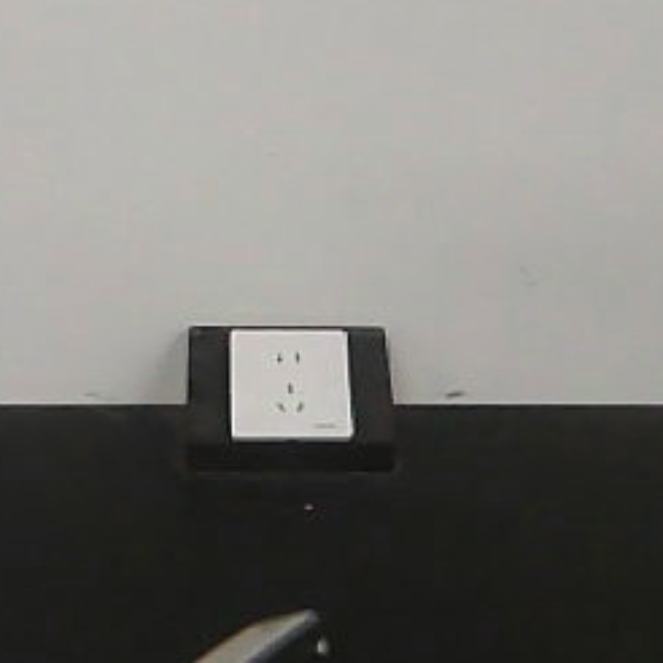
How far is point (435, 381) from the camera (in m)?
1.000
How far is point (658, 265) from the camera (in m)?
0.967
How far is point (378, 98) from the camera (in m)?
0.907
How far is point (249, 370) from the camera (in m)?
0.942
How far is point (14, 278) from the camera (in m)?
0.963
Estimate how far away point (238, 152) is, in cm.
92.8
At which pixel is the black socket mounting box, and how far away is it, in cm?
(211, 443), 92.1 cm
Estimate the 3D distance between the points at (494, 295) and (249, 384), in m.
0.194
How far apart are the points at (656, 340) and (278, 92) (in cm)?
34.6
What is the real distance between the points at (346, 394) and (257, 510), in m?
0.103
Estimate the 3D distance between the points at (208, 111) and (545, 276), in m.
0.274
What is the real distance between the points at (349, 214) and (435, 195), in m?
0.062
